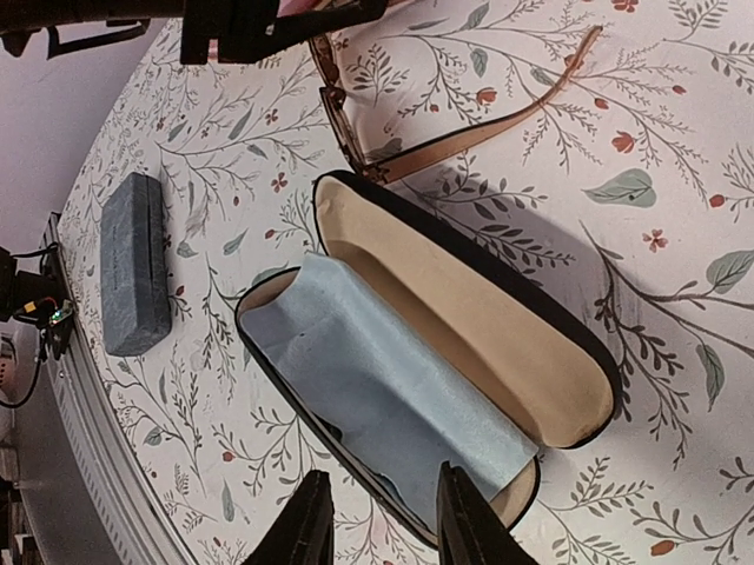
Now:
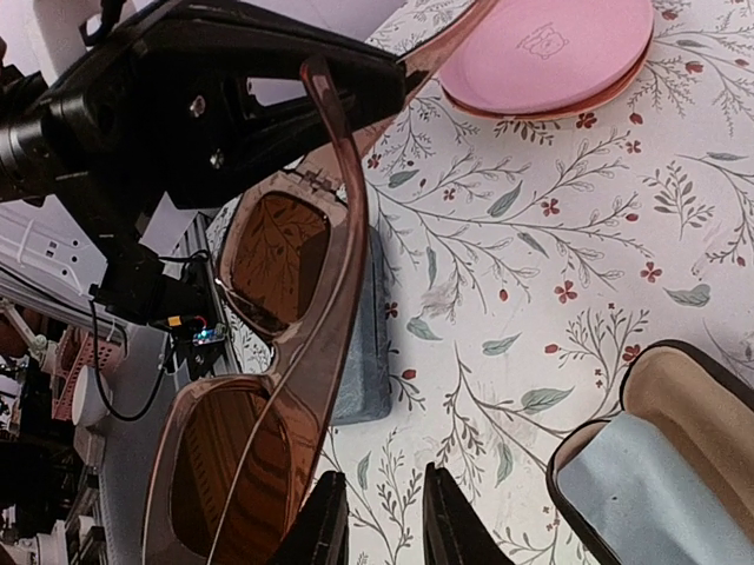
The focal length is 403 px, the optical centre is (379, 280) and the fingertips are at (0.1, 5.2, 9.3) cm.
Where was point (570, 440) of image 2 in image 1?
[263, 286]
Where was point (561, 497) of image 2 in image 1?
[244, 334]
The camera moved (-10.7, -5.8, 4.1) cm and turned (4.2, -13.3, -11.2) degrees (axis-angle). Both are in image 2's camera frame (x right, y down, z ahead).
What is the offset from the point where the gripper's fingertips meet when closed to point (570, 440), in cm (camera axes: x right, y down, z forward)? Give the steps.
In image 1: (263, 286)
Lens distortion: too large to triangulate
Depth ≈ 16.7 cm
Right of the camera ≈ 9.2 cm
Down from the camera ≈ 7.7 cm
Offset = (right, down, depth) − fingertips = (9.2, 7.7, 16.7) − (0.1, 5.2, 9.3) = (9.1, 2.5, 7.4) cm
Between the fingers? no
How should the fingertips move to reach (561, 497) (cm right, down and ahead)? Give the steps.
In image 1: (244, 334)
Lens distortion: too large to triangulate
Depth ≈ 14.4 cm
Right of the camera ≈ 7.9 cm
Down from the camera ≈ 9.4 cm
Offset = (right, down, depth) − fingertips = (7.9, 9.4, 14.4) − (0.1, 5.2, 9.3) = (7.8, 4.2, 5.1) cm
Between the fingers? no
